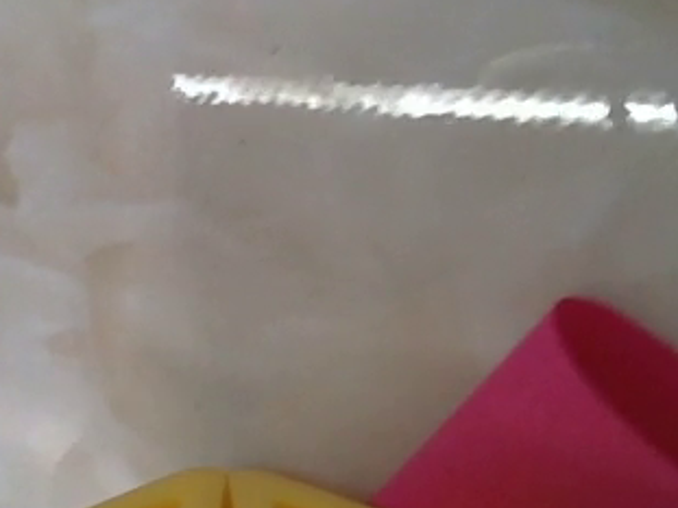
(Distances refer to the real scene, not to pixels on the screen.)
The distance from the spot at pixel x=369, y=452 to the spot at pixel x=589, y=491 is 1 in.
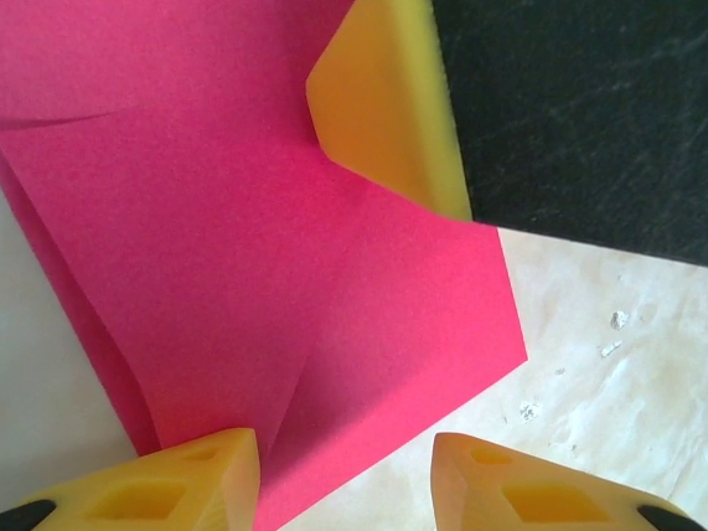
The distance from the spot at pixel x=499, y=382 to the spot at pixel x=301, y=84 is 4 in.
